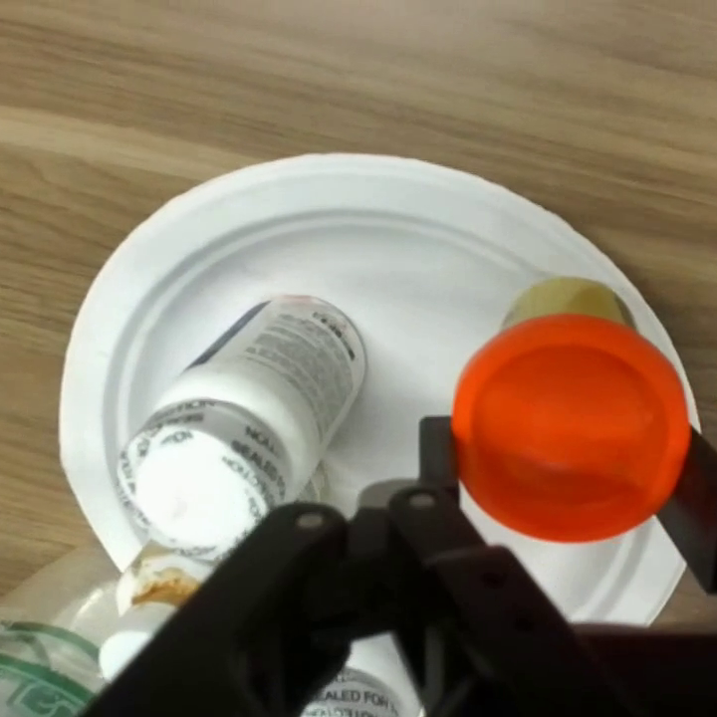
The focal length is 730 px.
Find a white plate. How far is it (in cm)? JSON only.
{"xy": [387, 235], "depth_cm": 22.3}
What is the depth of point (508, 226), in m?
0.206
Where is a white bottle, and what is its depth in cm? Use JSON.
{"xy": [219, 459], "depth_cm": 17.3}
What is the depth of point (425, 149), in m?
0.221
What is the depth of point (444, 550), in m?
0.107
